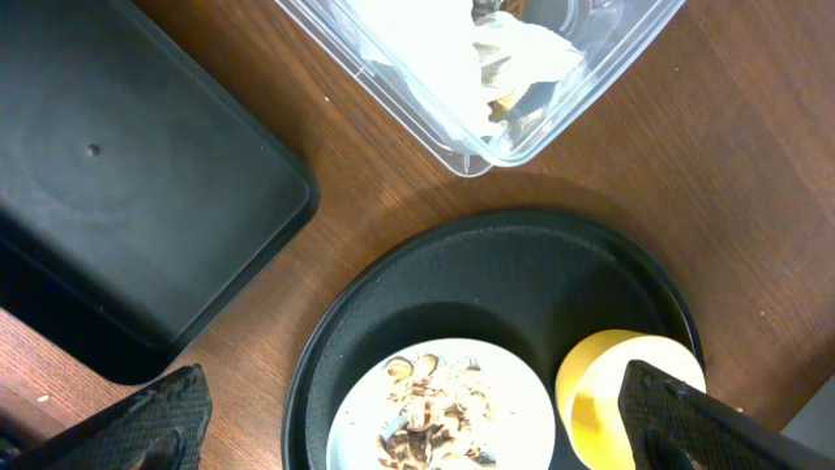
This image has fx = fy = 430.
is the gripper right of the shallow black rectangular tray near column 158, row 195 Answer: Yep
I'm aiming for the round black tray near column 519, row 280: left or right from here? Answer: Right
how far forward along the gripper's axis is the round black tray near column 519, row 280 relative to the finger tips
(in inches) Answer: About 9 inches
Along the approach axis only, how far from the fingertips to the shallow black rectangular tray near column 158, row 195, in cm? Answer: About 20 centimetres
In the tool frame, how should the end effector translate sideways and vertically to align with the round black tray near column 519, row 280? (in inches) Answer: Right: 3 inches; down: 4 inches
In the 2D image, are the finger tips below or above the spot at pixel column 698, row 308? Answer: Below
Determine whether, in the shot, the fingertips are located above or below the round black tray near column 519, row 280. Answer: Below
